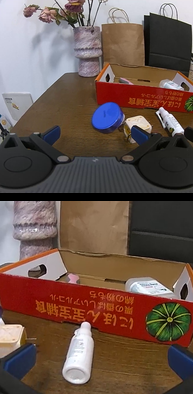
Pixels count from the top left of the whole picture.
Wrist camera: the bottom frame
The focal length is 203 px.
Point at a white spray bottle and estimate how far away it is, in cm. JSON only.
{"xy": [79, 353], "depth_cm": 19.8}
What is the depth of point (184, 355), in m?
0.11
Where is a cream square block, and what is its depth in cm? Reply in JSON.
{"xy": [5, 337], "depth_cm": 20.6}
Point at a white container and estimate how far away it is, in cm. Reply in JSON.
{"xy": [146, 285], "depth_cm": 34.2}
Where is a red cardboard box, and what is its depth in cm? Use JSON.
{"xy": [99, 310], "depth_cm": 26.9}
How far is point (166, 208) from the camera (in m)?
0.43
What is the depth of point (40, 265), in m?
0.44
